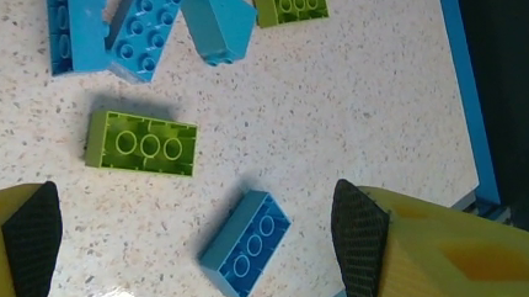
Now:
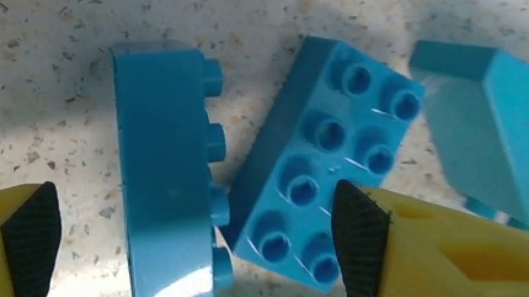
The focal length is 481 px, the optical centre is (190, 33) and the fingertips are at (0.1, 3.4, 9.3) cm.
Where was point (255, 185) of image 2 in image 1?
[117, 25]
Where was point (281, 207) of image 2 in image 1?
[128, 37]
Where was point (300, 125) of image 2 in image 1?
[134, 1]
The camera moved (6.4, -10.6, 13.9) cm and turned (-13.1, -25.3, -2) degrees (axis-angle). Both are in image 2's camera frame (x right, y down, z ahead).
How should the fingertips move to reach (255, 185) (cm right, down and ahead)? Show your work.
Same point in image 1: (117, 25)
Lens distortion: small
Without the rotation = (117, 25) rotated by (13.1, 25.3, 2) degrees = (339, -90)
Disparity in y = -90 - 185 = -275 px
Pixels from centre = -90 - 33 = -123 px
Depth = (focal length * move down - pixels from centre * move ahead) / disparity = (481 * (-10.6) - (-123) * 13.9) / (-275) = (-5098.6 - (-1709.7)) / (-275) = -3388.9 / (-275) = 12.3 cm
Right of the camera = (x - centre x) * depth / focal length = (255 - 190) * 12.3 / 481 = 1.7 cm
Down from the camera = (y - centre y) * depth / focal length = (185 - 33) * 12.3 / 481 = 3.9 cm
From the fingertips = (right, down, depth) - fingertips = (1.7, 3.9, 12.3) - (0.1, 3.4, 9.3) = (1.6, 0.5, 3.0) cm
Between the fingers? no
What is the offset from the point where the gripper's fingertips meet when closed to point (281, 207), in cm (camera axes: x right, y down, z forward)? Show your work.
Same point in image 1: (128, 37)
Lens distortion: small
Without the rotation = (128, 37) rotated by (13.1, 25.3, 2) degrees = (350, -77)
Disparity in y = -77 - 207 = -284 px
Pixels from centre = -77 - 33 = -110 px
Depth = (focal length * move down - pixels from centre * move ahead) / disparity = (481 * (-10.6) - (-110) * 13.9) / (-284) = (-5098.6 - (-1529)) / (-284) = -3569.6 / (-284) = 12.6 cm
Right of the camera = (x - centre x) * depth / focal length = (281 - 190) * 12.6 / 481 = 2.4 cm
Down from the camera = (y - centre y) * depth / focal length = (207 - 33) * 12.6 / 481 = 4.6 cm
From the fingertips = (right, down, depth) - fingertips = (2.4, 4.6, 12.6) - (0.1, 3.4, 9.3) = (2.3, 1.2, 3.3) cm
Between the fingers? no
